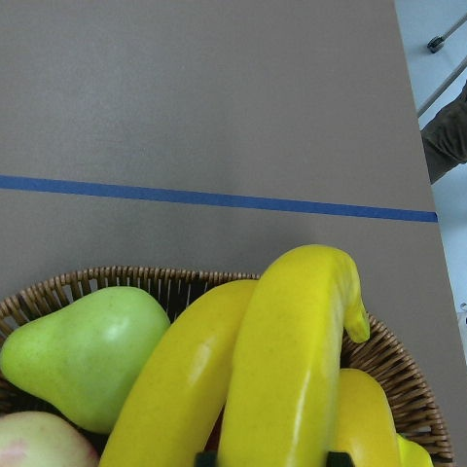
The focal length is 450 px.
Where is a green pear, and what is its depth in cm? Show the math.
Pixel: (78, 357)
Opposite edges: (48, 402), (113, 287)
Size in the image = √((113 - 48)² + (402 - 287)²) = 132 px
Physical size ≈ 6.4 cm
Distance from the camera = focal length · physical size / size in the image = 450 · 6.4 / 132 = 21.8 cm
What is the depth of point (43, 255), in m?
0.330
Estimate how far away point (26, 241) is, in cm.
33.1
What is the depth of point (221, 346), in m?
0.171
